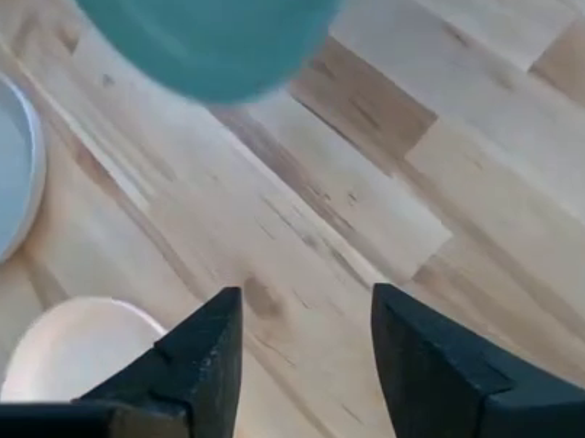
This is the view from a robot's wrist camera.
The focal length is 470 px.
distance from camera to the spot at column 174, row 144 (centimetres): 33.7
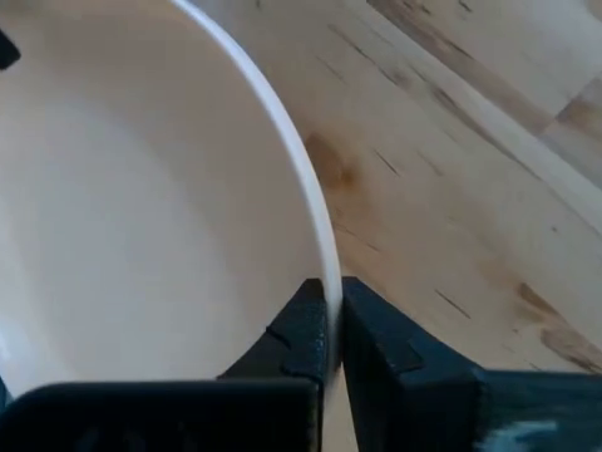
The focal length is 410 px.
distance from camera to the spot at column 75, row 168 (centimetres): 15.2
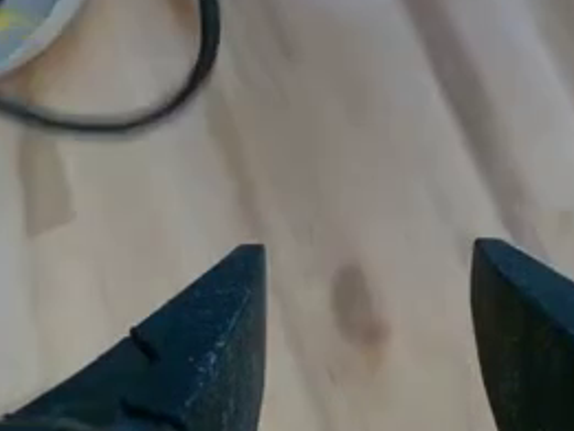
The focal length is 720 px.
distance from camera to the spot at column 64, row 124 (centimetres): 36.1
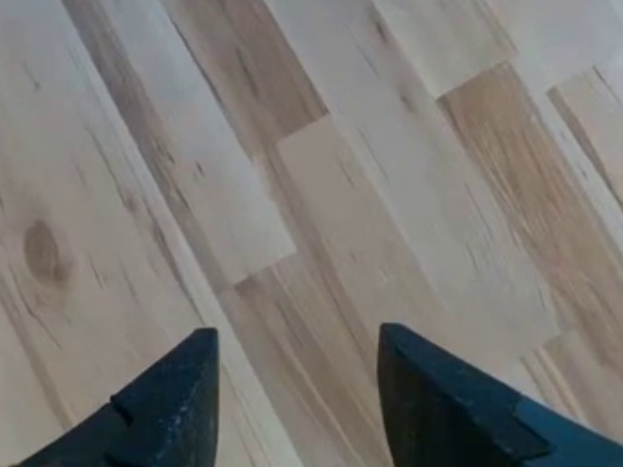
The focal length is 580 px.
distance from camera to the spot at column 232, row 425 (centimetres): 25.8
